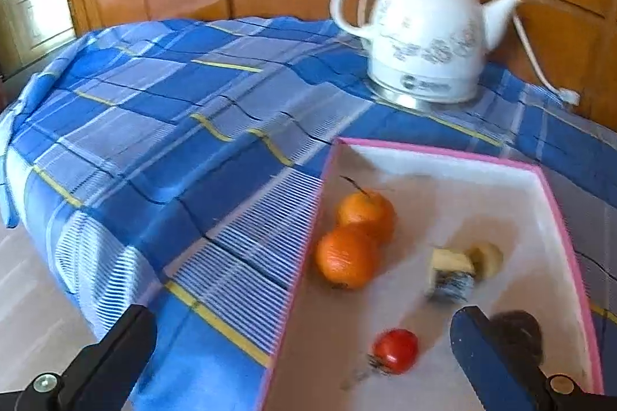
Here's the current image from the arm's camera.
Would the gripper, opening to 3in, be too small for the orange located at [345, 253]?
nope
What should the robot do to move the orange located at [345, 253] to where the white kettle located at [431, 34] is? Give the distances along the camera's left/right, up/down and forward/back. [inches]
right: 4.6in, up: 8.4in, forward: 5.3in
